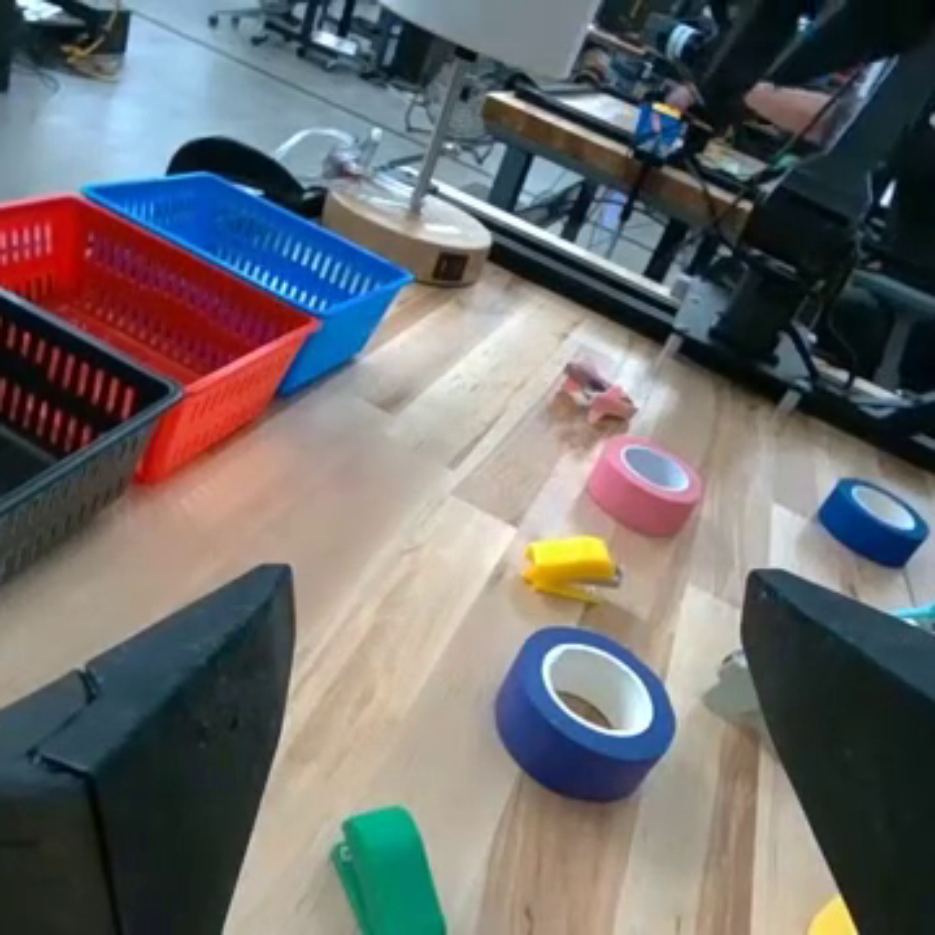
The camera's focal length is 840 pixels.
### Is `depth(the blue tape roll seen at 583,757) - depth(the pink tape roll seen at 645,484)` positive or negative?
negative

### Assuming they are the same real size, which would fill less of this camera's frame, the pink tape roll seen at 645,484 or the blue tape roll seen at 583,757?
the pink tape roll

### Which side of the image centre is crowded by the pink tape roll seen at 645,484, right or left?
right

### If the image were cropped to keep only x >= width / 2, would the pink tape roll seen at 645,484 be cut out?
no

